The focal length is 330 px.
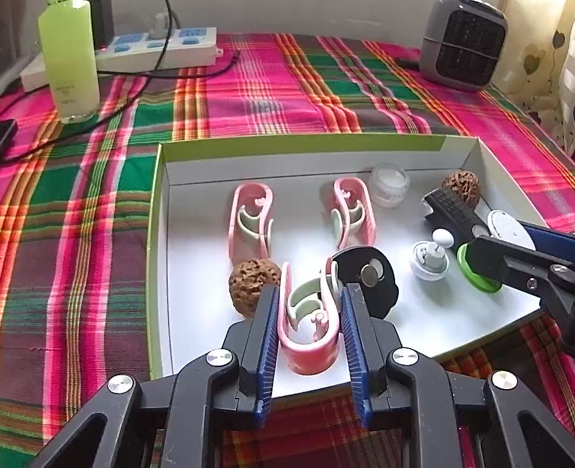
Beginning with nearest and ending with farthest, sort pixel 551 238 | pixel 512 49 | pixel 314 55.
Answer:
pixel 551 238, pixel 314 55, pixel 512 49

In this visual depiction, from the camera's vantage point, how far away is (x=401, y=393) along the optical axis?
2.75 inches

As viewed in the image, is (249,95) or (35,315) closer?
(35,315)

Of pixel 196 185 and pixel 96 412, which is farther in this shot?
pixel 196 185

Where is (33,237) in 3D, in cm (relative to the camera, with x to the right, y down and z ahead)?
(-16.6, 0.6, 16.7)

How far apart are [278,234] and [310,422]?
4.13 inches

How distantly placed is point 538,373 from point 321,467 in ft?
0.46

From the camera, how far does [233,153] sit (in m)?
0.20

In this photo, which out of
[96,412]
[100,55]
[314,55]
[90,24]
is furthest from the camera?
[314,55]

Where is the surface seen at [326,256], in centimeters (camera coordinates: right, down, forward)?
(2.2, 1.3, 18.5)

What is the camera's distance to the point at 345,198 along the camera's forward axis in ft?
0.63

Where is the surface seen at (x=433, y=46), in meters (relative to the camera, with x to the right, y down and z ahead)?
(0.183, -0.236, 0.336)

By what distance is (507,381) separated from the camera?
0.203ft

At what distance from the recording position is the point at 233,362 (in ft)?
0.26

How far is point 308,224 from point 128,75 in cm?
24.6

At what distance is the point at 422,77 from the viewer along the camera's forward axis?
1.260 ft

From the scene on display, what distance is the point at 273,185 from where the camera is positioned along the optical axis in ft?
0.70

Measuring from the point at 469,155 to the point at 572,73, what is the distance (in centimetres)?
45.0

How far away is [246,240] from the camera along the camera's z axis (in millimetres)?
172

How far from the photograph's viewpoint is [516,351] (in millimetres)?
153

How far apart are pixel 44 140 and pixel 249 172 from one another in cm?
19.7

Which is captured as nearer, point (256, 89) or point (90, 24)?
point (90, 24)

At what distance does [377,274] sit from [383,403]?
8.7 centimetres
